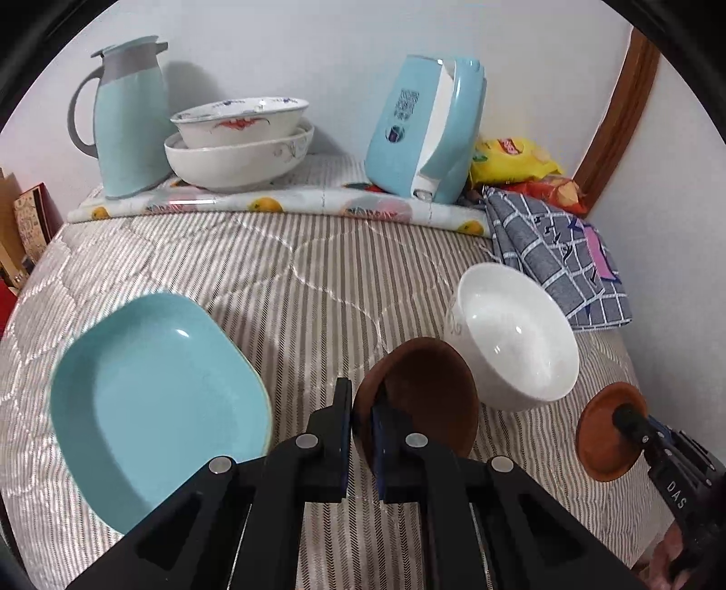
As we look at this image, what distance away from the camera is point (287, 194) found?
0.902ft

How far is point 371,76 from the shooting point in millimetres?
309

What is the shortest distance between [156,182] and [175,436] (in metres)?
0.351

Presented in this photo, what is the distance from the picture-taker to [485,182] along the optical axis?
357mm

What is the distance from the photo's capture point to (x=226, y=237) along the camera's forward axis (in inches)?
10.04

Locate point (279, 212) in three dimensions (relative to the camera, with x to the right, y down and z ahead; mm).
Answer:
(-86, -112, 280)

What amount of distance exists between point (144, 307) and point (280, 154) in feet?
0.666

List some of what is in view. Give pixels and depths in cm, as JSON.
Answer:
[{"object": "striped bed", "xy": [318, 272], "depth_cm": 24.8}, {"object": "white bowl", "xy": [517, 350], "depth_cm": 21.6}, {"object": "brown bowl", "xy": [427, 395], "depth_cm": 13.0}]

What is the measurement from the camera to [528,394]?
13.9 cm

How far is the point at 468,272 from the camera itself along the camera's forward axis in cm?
19.5

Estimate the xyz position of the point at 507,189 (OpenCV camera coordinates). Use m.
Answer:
(0.238, -0.201, 0.366)

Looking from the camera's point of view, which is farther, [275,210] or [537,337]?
[275,210]

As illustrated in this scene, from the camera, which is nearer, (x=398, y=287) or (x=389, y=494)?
(x=389, y=494)

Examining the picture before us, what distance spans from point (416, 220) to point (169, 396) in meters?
0.297

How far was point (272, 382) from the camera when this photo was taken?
0.183m

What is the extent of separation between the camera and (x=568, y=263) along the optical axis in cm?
29.1

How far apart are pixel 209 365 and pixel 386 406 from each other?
12.6 cm

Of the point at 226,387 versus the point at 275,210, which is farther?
the point at 275,210
